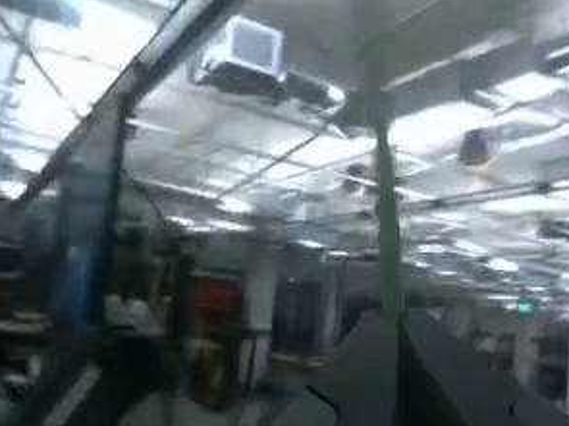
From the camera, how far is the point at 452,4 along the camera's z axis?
3603 mm

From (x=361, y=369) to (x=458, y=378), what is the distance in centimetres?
1.2

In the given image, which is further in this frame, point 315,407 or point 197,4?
point 197,4

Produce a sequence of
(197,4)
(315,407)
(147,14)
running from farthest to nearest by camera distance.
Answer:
1. (147,14)
2. (197,4)
3. (315,407)

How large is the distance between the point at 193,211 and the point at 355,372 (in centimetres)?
515.0

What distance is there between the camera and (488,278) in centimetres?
474.9

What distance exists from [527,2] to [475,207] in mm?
1831

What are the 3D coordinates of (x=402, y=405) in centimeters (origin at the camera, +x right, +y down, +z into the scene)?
(1.7, 2.8, 8.8)

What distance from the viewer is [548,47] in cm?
355.2

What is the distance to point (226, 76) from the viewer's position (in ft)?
12.72

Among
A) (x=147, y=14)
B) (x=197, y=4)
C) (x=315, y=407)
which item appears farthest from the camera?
(x=147, y=14)

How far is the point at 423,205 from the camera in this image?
494.1cm

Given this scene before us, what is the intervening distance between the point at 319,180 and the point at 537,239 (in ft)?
5.85

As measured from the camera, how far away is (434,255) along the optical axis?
15.984ft

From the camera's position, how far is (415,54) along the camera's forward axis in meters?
4.17

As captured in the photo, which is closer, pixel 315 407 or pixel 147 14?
pixel 315 407

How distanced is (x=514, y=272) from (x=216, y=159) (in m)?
2.54

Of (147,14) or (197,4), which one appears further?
(147,14)

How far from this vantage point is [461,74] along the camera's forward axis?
160.45 inches

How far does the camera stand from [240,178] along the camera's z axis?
5146mm

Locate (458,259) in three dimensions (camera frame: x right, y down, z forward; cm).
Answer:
(137.3, 36.5, 482.4)

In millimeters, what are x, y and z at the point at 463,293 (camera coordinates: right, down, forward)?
(1404, 632, 4764)

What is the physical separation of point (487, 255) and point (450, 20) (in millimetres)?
1921
